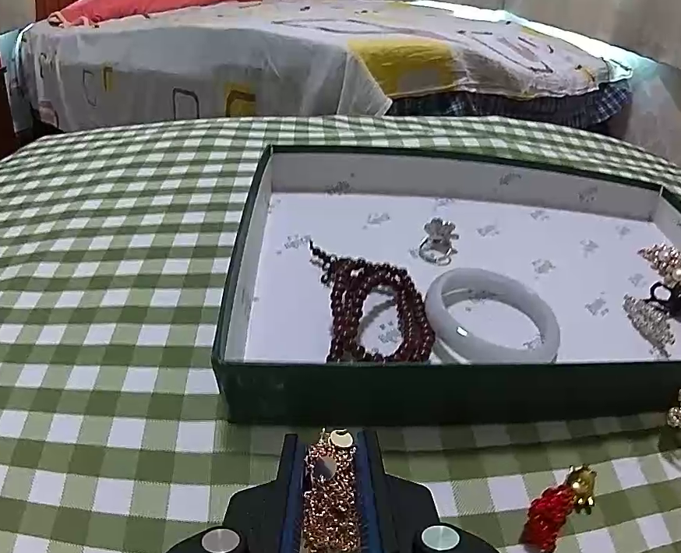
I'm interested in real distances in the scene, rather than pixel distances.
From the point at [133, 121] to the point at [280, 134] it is 757 mm.
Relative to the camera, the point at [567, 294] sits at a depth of 255 mm.
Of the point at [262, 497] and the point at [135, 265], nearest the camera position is the point at [262, 497].
